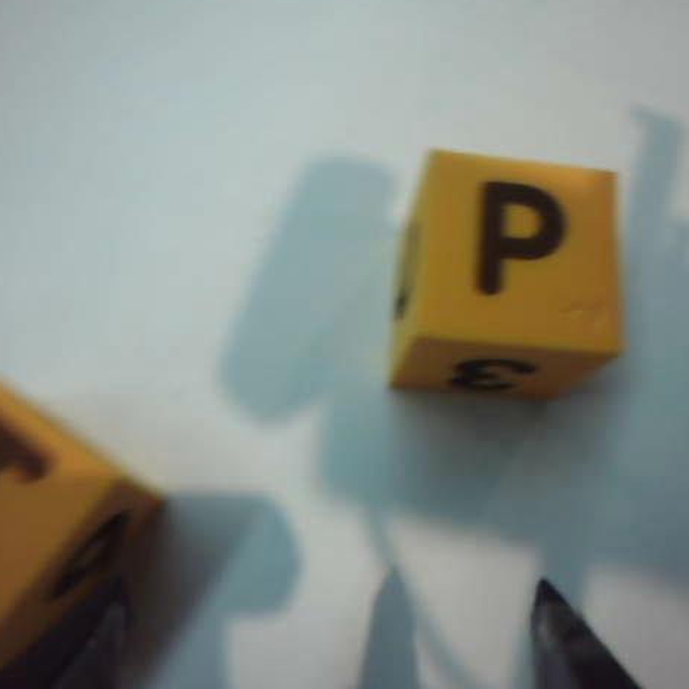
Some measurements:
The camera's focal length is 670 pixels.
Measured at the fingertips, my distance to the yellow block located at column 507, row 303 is 8.6 centimetres.
